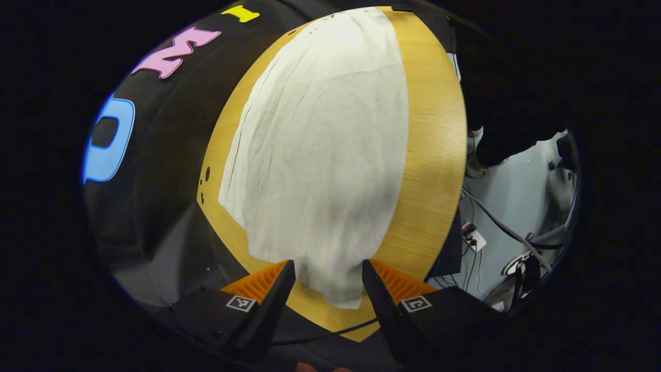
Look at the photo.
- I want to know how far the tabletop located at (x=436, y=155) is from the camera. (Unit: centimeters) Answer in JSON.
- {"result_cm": 11.6}
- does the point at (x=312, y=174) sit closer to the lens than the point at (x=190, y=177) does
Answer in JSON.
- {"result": true}
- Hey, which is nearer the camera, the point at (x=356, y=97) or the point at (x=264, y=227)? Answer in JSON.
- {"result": "point at (x=356, y=97)"}
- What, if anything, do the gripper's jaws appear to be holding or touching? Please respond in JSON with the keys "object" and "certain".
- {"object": "possibly the near edge of a pale cloth", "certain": false}
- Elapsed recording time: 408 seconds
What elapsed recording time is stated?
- The stated elapsed recording time is 408 seconds.
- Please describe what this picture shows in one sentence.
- A wide-angle view from a gripper shows a pale cloth lying on a light wooden surface, with a black surface bearing colourful letters to the left and cables to the right.
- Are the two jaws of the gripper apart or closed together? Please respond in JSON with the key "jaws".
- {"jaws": "apart"}
